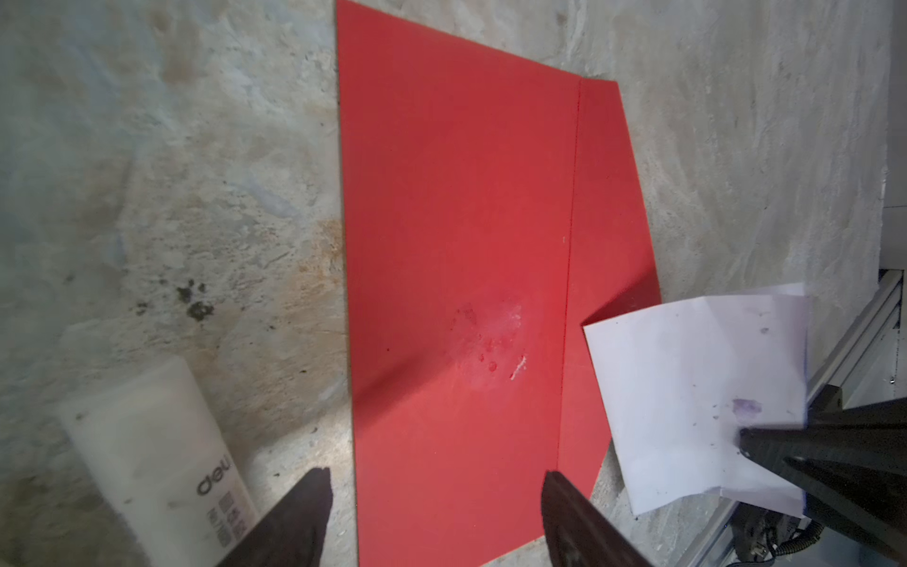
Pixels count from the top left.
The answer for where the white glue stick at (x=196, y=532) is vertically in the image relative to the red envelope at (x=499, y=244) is down.
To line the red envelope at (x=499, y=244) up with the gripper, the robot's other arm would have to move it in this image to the left.
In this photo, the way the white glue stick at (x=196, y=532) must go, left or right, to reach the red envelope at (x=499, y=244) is right.
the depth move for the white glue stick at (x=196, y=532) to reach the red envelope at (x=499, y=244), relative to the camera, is farther
